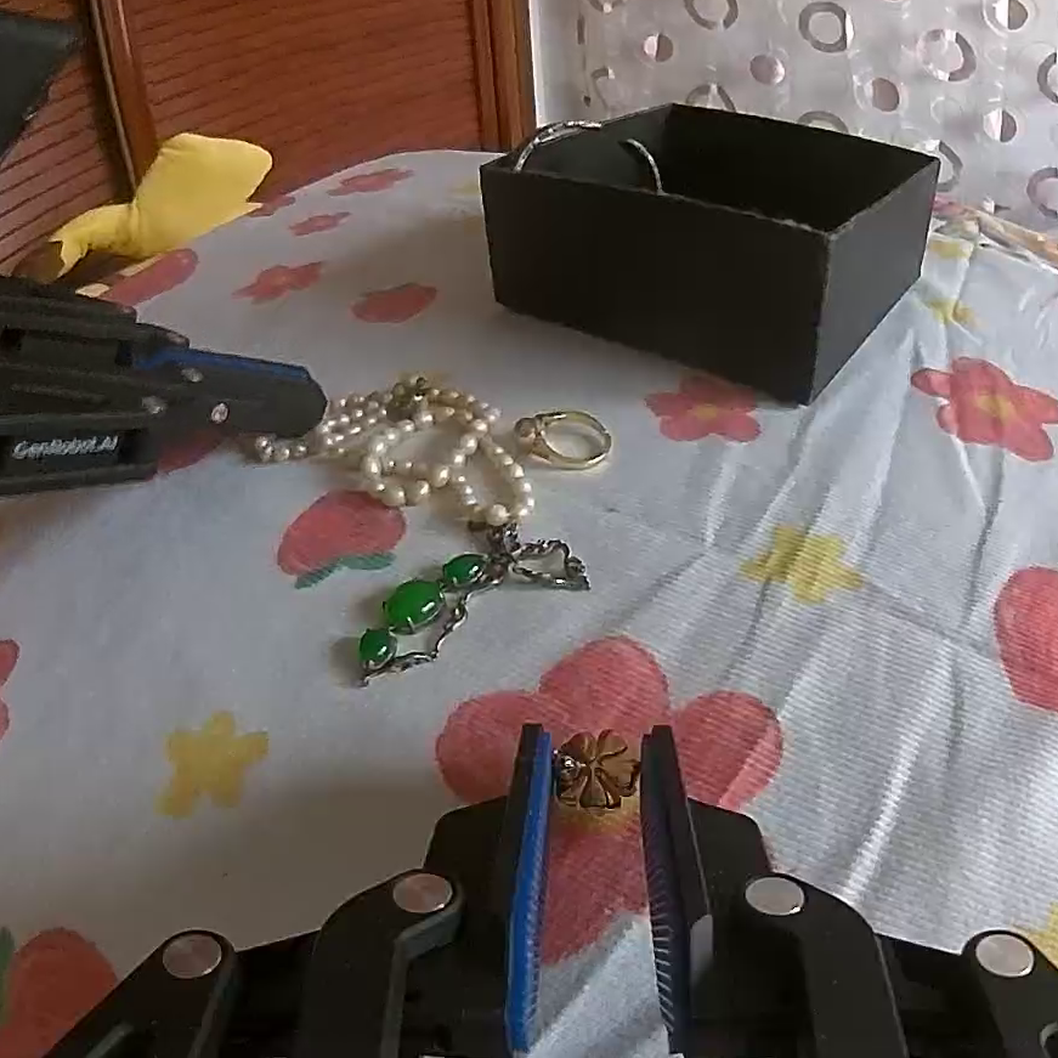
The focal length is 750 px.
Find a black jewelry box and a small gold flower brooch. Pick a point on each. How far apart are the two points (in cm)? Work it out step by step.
Black jewelry box: at (705, 233), depth ≈ 19.7 cm
Small gold flower brooch: at (598, 764), depth ≈ 12.6 cm
Gap in the image plane ≈ 13.2 cm
Depth gap = 19.7 − 12.6 = 7.1 cm
Total distance = √(gap in the image plane² + depth gap²) = √(13.2² + 7.1²) = 15.0 cm
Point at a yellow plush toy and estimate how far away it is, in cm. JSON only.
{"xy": [164, 197], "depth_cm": 55.5}
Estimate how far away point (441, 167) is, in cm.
42.9
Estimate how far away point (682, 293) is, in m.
0.216
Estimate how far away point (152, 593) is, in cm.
17.4
